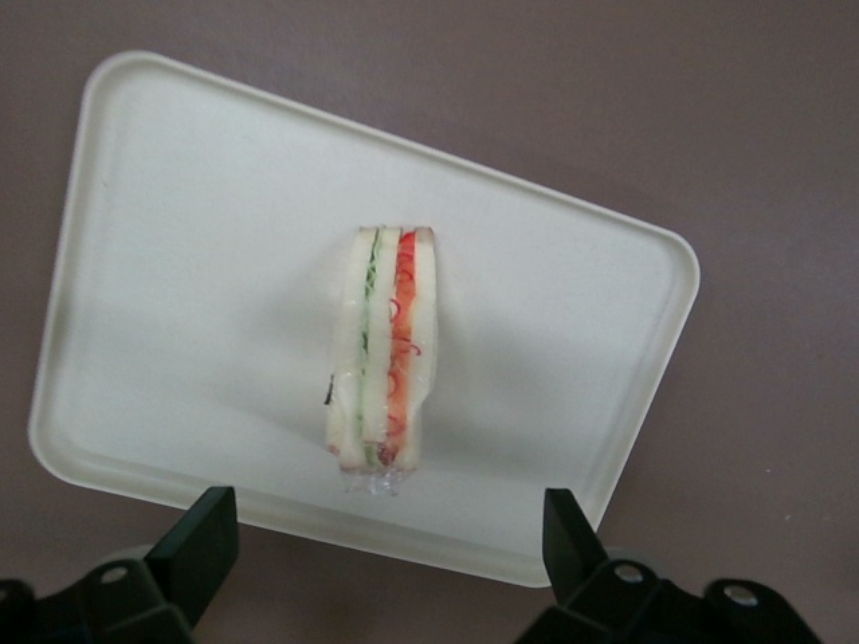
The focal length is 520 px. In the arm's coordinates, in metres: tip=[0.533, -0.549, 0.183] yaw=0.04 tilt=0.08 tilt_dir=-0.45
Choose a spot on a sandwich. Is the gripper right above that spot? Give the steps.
Sandwich: pixel (385, 354)
Spot straight below the gripper: (393, 401)
Error right in the picture ~ -0.003 m
Error up in the picture ~ 0.018 m
Picture right, in the arm's axes = (cos(yaw), sin(yaw)) = (cos(0.04), sin(0.04)) = (0.999, 0.040)
Picture up, in the arm's axes = (-sin(yaw), cos(yaw)) = (-0.040, 0.999)
Move = error right * picture right + error up * picture up = -0.003 * (0.999, 0.040) + 0.018 * (-0.040, 0.999) = (-0.004, 0.018) m
New position = tip + move = (0.533, -0.549) + (-0.004, 0.018) = (0.529, -0.531) m
Distance to move = sqrt((-0.004)**2 + 0.018**2) = 0.018 m
Lined up (within 0.02 m)? 0.018 < 0.02, so yes
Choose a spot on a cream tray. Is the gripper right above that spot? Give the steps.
Cream tray: pixel (189, 256)
Spot straight below the gripper: (393, 401)
Error right in the picture ~ -0.122 m
Error up in the picture ~ 0.065 m
Picture right, in the arm's axes = (cos(yaw), sin(yaw)) = (cos(0.04), sin(0.04)) = (0.999, 0.040)
Picture up, in the arm's axes = (-sin(yaw), cos(yaw)) = (-0.040, 0.999)
Move = error right * picture right + error up * picture up = -0.122 * (0.999, 0.040) + 0.065 * (-0.040, 0.999) = (-0.124, 0.060) m
New position = tip + move = (0.533, -0.549) + (-0.124, 0.060) = (0.409, -0.489) m
Distance to move = sqrt((-0.124)**2 + 0.060**2) = 0.138 m
Lined up (within 0.02 m)? 0.138 >= 0.02, so no
